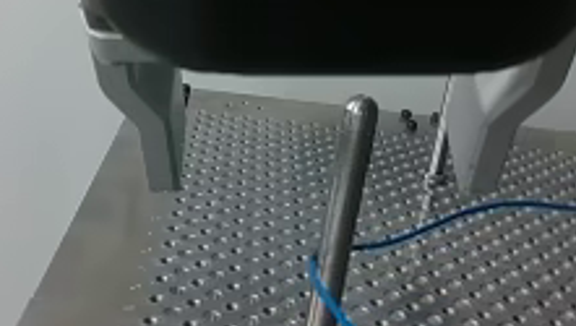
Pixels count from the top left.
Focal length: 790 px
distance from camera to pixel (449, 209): 0.576 meters
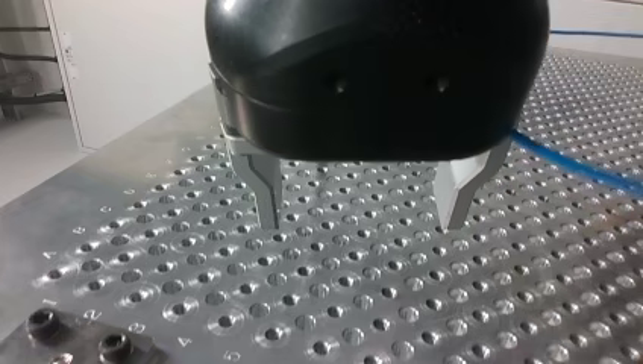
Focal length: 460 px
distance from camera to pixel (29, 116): 1.884 meters
